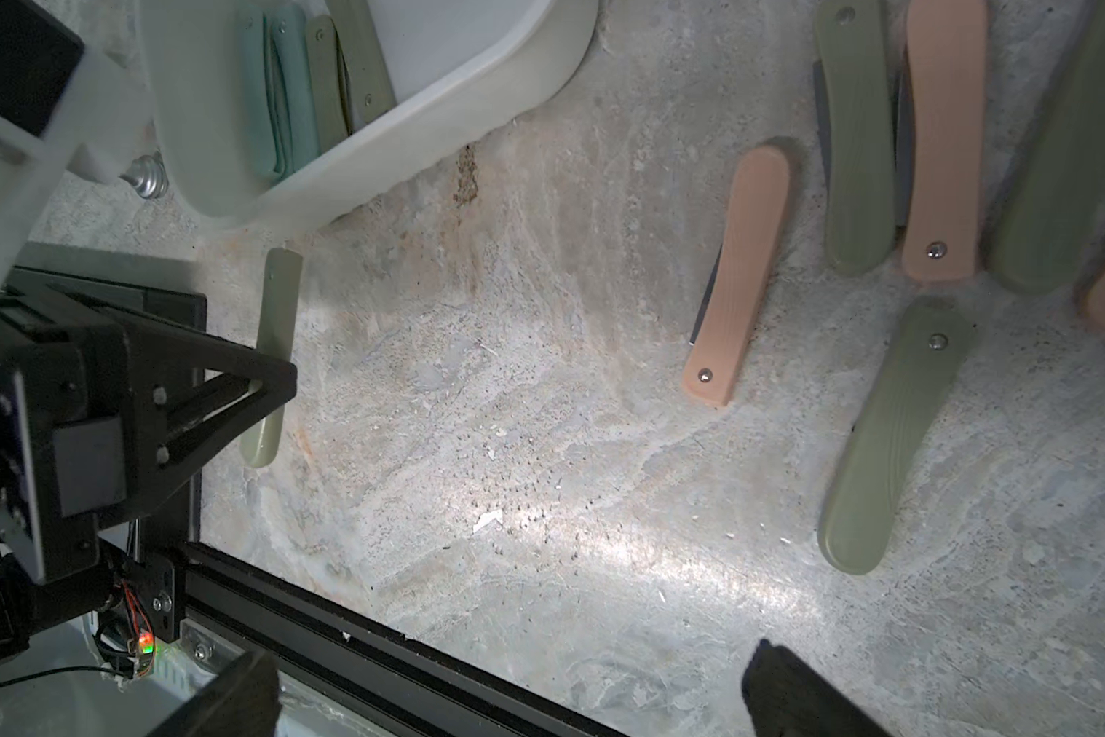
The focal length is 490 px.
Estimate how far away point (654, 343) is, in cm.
22.6
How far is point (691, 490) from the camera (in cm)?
22.6
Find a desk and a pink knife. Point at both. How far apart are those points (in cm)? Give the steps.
Desk: pixel (755, 495), depth ≈ 21.5 cm
Pink knife: pixel (740, 280), depth ≈ 20.7 cm
Gap across the image ≈ 8.6 cm
Depth gap = 21.5 − 20.7 = 0.8 cm
Straight-line distance = √(gap across the image² + depth gap²) = √(8.6² + 0.8²) = 8.6 cm
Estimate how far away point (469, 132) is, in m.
0.234
